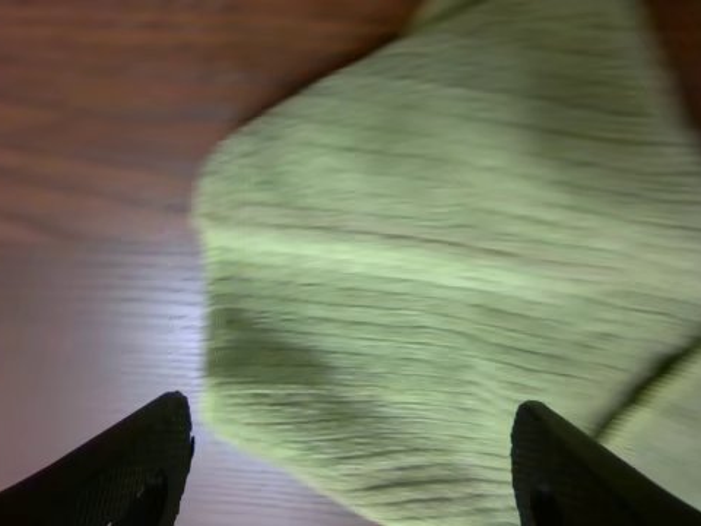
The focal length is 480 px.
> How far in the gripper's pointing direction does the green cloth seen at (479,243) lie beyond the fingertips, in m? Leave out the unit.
0.109
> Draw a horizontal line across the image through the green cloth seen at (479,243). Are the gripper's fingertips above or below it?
below
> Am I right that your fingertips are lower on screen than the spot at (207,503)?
no
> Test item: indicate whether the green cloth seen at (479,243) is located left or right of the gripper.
right
